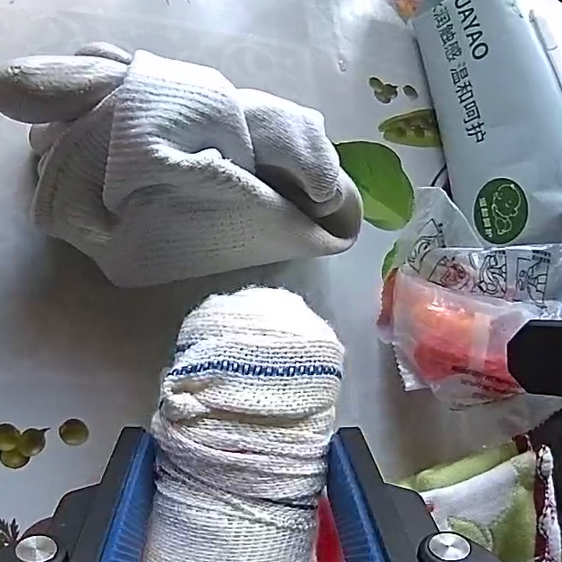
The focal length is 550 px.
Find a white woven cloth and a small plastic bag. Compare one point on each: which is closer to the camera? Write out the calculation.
White woven cloth: at (246, 415), depth ≈ 10.8 cm
Small plastic bag: at (460, 294), depth ≈ 15.8 cm
Compare the depths: 10.8 < 15.8
Answer: white woven cloth
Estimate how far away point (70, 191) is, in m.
0.128
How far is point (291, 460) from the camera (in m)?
0.109
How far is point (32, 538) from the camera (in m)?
0.081
